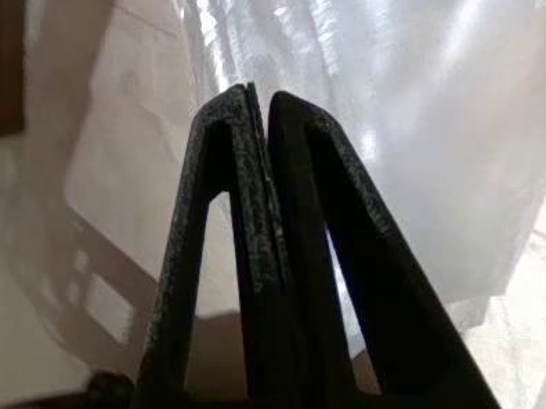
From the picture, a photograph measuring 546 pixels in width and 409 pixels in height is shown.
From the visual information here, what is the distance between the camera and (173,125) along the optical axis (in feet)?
2.537

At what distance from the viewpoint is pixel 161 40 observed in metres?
0.743

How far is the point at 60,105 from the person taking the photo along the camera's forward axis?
34.58 inches

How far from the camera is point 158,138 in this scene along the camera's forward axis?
785mm

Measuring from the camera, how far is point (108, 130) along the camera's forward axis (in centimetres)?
83.6

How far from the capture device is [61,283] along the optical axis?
0.989 meters

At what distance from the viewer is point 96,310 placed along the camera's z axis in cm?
94.4

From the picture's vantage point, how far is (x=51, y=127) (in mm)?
901

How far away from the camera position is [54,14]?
84.4 cm
